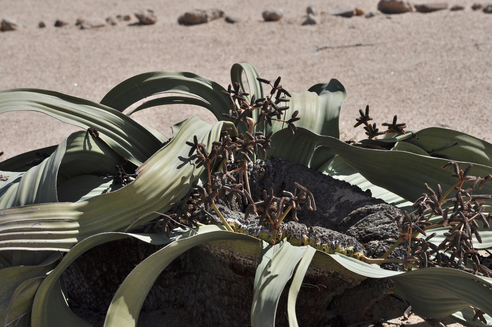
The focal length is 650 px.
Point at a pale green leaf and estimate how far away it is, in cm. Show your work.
Location: (168, 86)
Opposite edges: (107, 92), (224, 90)
Span in the image = sqrt((224 - 107)**2 + (92 - 90)**2) = 117 px
Physical span ~ 28.0 cm
Distance from the camera = focal length * physical span / span in the image = 650 * 28.0 / 117 = 155.6 cm
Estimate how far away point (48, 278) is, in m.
1.203
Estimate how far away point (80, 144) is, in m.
1.379
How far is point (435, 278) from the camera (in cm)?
122.0
